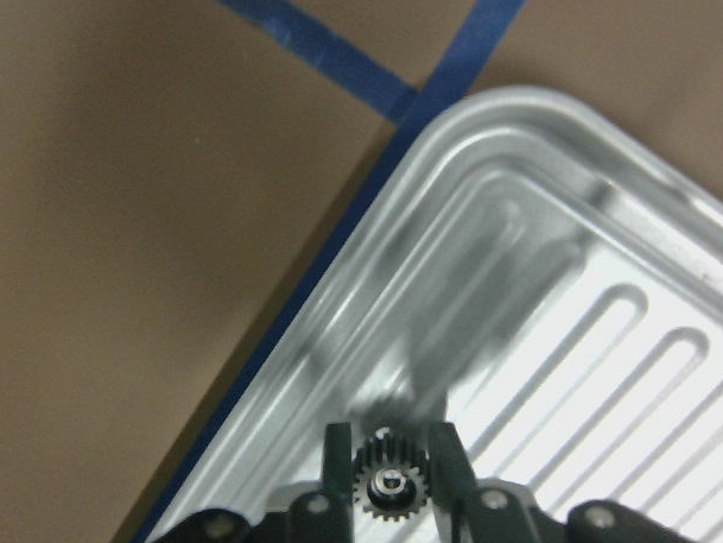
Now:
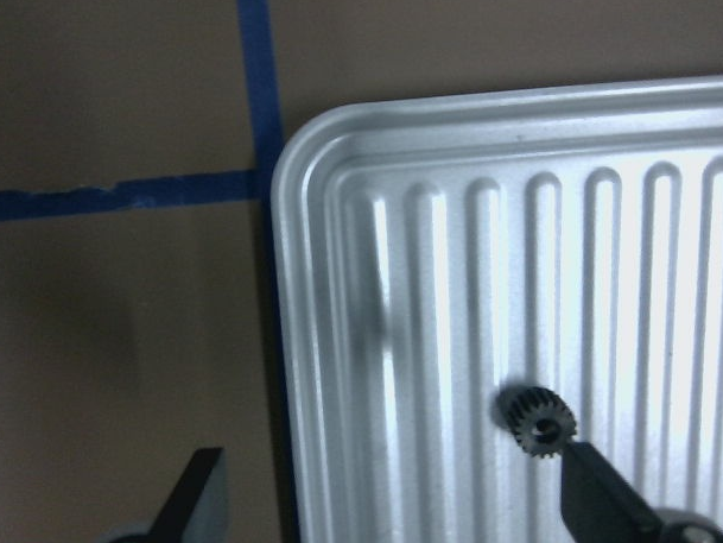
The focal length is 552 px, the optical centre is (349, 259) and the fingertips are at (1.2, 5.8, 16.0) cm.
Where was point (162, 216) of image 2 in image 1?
[284, 61]
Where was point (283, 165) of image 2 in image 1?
[457, 112]
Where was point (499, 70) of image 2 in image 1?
out of view
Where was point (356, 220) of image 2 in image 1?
[477, 229]
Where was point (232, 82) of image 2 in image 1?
out of view
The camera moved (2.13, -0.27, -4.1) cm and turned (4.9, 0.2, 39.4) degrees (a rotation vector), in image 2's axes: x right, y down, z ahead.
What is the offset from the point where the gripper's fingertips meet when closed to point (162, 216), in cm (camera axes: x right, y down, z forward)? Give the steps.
Same point in image 1: (284, 61)
Lens distortion: small
Without the rotation = (284, 61) rotated by (-4.9, -0.2, -39.4) degrees = (190, 193)
Disparity in x = 190 - 162 = 28 px
Pixels from centre = 190 - 349 = -159 px
Depth = (focal length * move right - pixels from centre * move ahead) / disparity = (552 * 2.13 - (-159) * (-4.1)) / 28 = (1175.76 - 651.9) / 28 = 523.86 / 28 = 18.7 cm
Right of the camera = (x - centre x) * depth / focal length = (162 - 349) * 18.7 / 552 = -6.3 cm
Down from the camera = (y - centre y) * depth / focal length = (216 - 259) * 18.7 / 552 = -1.5 cm
From the fingertips = (right, down, depth) - fingertips = (-6.3, -1.5, 18.7) - (1.2, 5.8, 16.0) = (-7.5, -7.3, 2.7) cm
Between the fingers? no
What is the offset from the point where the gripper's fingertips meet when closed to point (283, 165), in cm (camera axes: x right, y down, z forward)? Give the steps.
Same point in image 1: (457, 112)
Lens distortion: small
Without the rotation = (457, 112) rotated by (-4.9, -0.2, -39.4) degrees = (353, 125)
Disparity in x = 353 - 283 = 70 px
Pixels from centre = 353 - 349 = 4 px
Depth = (focal length * move right - pixels from centre * move ahead) / disparity = (552 * 2.13 - 4 * (-4.1)) / 70 = (1175.76 - (-16.4)) / 70 = 1192.16 / 70 = 17.0 cm
Right of the camera = (x - centre x) * depth / focal length = (283 - 349) * 17.0 / 552 = -2.0 cm
Down from the camera = (y - centre y) * depth / focal length = (165 - 259) * 17.0 / 552 = -2.9 cm
From the fingertips = (right, down, depth) - fingertips = (-2.0, -2.9, 17.0) - (1.2, 5.8, 16.0) = (-3.2, -8.7, 1.0) cm
Between the fingers? no
